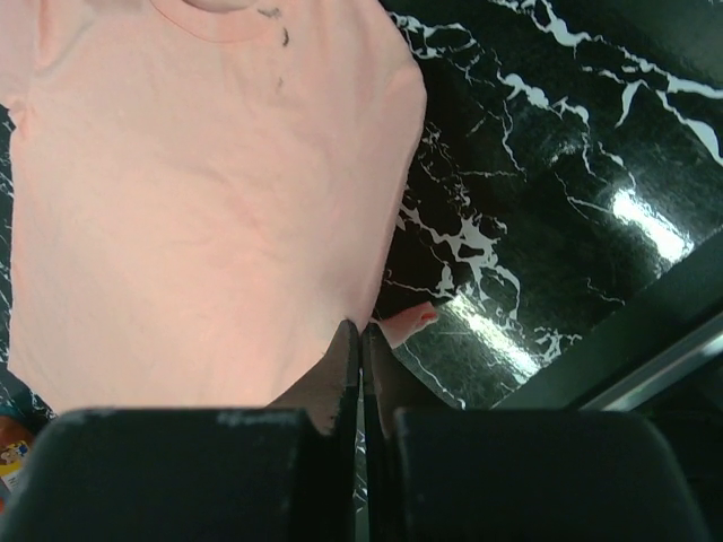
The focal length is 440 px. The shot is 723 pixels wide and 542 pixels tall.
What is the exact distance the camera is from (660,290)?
253 millimetres

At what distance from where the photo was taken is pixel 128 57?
1.270ft

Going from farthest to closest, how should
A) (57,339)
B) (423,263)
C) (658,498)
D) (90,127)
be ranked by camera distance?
(57,339), (90,127), (423,263), (658,498)

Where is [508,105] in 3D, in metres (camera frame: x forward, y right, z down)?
(0.262, 0.085, -0.101)

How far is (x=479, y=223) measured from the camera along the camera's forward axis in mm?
289

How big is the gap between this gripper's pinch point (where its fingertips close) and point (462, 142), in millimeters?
178

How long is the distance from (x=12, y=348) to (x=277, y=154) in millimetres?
582

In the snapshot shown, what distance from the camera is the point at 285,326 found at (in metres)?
0.38

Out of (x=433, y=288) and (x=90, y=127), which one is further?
(x=90, y=127)

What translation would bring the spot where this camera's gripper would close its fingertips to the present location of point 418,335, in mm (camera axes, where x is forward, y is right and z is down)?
(184, 41, 26)

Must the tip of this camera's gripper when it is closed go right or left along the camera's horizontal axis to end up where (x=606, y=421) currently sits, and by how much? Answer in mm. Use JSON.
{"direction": "right", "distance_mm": 20}

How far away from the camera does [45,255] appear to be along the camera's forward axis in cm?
53.6

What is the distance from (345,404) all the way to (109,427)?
5.4 cm

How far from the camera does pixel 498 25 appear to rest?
252mm

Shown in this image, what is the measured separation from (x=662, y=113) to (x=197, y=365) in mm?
439

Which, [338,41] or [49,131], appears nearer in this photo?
[338,41]

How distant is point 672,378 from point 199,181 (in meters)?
0.38

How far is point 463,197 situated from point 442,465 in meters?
0.27

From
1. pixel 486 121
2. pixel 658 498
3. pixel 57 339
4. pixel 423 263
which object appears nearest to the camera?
pixel 658 498

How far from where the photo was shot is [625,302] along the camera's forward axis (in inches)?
10.35

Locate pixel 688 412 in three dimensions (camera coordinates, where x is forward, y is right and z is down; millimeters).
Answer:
(251, 185, 79)

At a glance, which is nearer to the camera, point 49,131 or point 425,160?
point 425,160

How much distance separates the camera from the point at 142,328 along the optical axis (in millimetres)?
485

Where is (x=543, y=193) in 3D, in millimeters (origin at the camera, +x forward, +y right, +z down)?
(266, 107, -50)

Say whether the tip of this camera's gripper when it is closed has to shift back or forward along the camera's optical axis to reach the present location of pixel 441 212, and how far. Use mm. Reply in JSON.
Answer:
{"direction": "forward", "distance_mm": 149}

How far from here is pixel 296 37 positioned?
303mm

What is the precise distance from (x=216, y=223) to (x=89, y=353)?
1.005 ft
